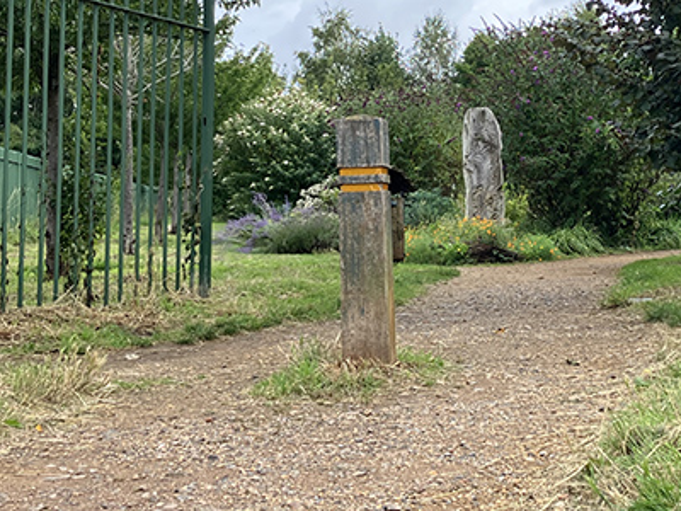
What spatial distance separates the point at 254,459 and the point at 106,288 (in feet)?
11.9

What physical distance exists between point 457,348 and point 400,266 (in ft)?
21.3

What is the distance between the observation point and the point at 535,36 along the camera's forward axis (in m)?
16.6

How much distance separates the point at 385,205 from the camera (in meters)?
4.00

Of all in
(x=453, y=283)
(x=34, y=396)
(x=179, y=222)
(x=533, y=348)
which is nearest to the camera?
(x=34, y=396)

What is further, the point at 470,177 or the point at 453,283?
the point at 470,177

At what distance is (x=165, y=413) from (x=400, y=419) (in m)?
0.93

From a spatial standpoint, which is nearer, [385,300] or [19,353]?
[385,300]

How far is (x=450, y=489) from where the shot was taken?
2.47 m

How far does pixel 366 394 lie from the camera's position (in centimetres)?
366

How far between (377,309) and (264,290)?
3913mm

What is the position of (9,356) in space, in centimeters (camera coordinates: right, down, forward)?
(-166, 52, 497)

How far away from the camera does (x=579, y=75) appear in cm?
1474

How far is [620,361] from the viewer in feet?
13.7

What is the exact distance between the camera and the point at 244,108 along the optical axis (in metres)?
22.9

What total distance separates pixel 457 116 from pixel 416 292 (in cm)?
1210

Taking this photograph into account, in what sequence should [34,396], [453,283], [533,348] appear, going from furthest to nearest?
[453,283], [533,348], [34,396]

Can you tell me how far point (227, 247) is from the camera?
1606 cm

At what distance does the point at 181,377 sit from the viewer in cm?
441

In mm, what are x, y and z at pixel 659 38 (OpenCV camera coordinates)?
(3109, -2130, 8666)

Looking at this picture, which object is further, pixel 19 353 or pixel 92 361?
pixel 19 353

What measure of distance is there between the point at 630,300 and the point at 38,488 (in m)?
4.76

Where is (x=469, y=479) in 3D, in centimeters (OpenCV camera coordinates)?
(36, 62, 254)
